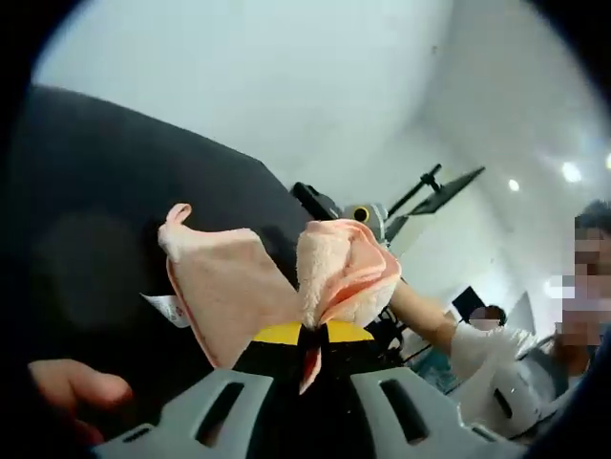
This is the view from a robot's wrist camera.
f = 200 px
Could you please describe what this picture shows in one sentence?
A gripper with yellow and black tips is pinching a peach cloth over a dark surface in a white-walled room, with people and equipment in the background.
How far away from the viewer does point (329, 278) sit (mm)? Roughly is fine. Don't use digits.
One hundred twenty-six millimetres.
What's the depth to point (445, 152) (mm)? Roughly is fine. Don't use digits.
Two thousand sixty-two millimetres.
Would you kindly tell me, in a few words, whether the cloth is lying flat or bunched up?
Bunched up at the gripper
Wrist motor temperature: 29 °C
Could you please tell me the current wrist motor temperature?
29 °C
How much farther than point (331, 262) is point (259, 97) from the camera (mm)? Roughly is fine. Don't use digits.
Four hundred twenty-nine millimetres.
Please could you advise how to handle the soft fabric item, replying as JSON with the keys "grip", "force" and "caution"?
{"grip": "pinch a corner or edge", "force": "gentle but firm", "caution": "lift slowly so that it does not slip or snag"}
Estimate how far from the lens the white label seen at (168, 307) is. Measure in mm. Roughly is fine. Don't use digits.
One hundred thirty-four millimetres.
